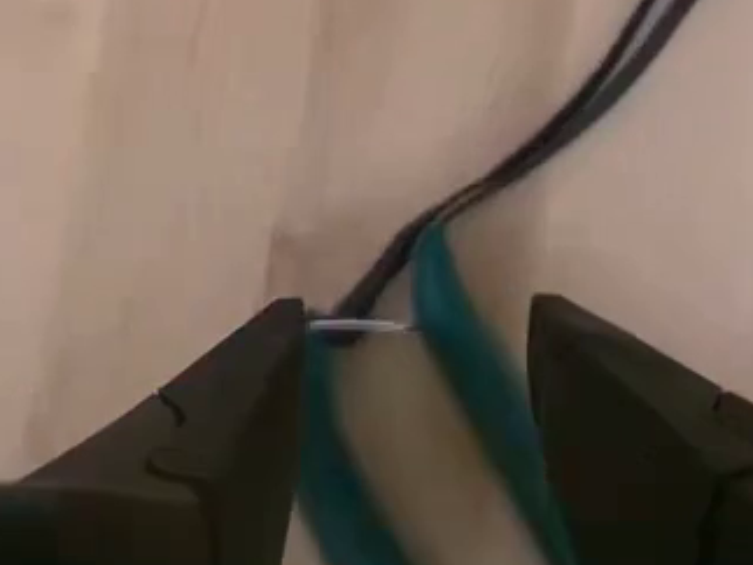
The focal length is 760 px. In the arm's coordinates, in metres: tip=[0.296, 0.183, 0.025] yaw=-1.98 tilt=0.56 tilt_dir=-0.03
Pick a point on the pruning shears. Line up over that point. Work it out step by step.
Pruning shears: at (479, 372)
Spot straight below the gripper: (443, 322)
Gap right in the picture ≈ 0.006 m
Gap up in the picture ≈ -0.008 m
Picture right, in the arm's axes = (cos(yaw), sin(yaw)) = (cos(-1.98), sin(-1.98)) = (-0.398, -0.917)
Picture up, in the arm's axes = (-sin(yaw), cos(yaw)) = (0.917, -0.398)
Move = gap right · picture right + gap up · picture up = 0.006 · (-0.398, -0.917) + (-0.008) · (0.917, -0.398) = (-0.010, -0.002) m
Goal = tip + move = (0.296, 0.183) + (-0.010, -0.002) = (0.286, 0.181) m
Distance to move = √((-0.010)² + (-0.002)²) = 0.010 m
Already lined up (within 0.02 m)? 0.010 < 0.02, so yes
